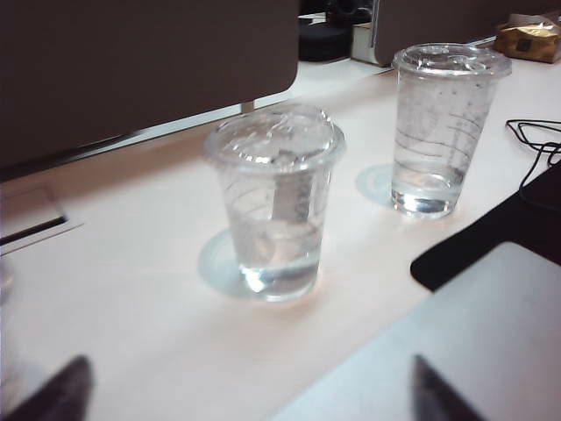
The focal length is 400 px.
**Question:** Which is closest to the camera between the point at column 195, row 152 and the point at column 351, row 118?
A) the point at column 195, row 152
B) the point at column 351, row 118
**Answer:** A) the point at column 195, row 152

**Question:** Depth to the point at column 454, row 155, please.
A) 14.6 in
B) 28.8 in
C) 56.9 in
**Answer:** A) 14.6 in

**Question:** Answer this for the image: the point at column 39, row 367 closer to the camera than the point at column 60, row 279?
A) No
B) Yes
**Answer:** B) Yes

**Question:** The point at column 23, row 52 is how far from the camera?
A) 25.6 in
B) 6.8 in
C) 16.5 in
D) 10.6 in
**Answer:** C) 16.5 in

